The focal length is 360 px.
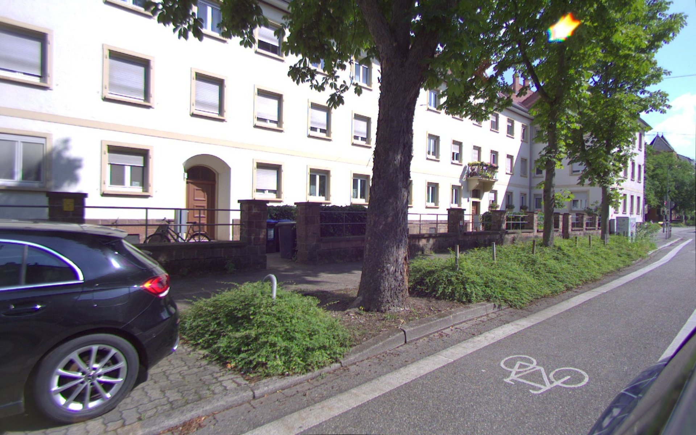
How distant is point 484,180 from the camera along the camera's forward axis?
88.8 ft

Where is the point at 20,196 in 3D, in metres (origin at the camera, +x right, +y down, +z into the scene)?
(-9.31, -0.48, 10.38)

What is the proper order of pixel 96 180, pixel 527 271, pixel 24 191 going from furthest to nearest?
pixel 96 180 > pixel 24 191 > pixel 527 271

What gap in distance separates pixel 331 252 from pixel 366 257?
4.58 metres

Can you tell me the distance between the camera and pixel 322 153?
1733 cm

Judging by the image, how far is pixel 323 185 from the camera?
1798 cm

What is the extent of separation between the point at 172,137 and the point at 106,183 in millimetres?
2630

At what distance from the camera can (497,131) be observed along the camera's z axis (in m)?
28.4

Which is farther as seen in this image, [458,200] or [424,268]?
[458,200]

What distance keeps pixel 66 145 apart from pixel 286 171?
7790 millimetres

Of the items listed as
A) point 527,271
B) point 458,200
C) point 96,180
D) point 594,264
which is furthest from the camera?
point 458,200

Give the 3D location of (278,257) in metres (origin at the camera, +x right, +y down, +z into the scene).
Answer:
(-1.93, 1.26, 10.77)

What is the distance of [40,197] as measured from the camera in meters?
10.7

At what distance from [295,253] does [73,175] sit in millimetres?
7357

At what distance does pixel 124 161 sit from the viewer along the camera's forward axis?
1216 centimetres

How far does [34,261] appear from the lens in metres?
2.56

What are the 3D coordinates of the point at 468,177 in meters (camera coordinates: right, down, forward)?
(8.90, -2.50, 25.66)

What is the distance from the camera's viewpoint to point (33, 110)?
10.5 metres

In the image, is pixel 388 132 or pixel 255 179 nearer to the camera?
pixel 388 132

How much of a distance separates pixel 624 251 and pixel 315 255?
10715mm

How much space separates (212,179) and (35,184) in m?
5.63

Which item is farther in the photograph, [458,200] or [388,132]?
[458,200]

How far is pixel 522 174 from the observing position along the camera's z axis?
3131 centimetres
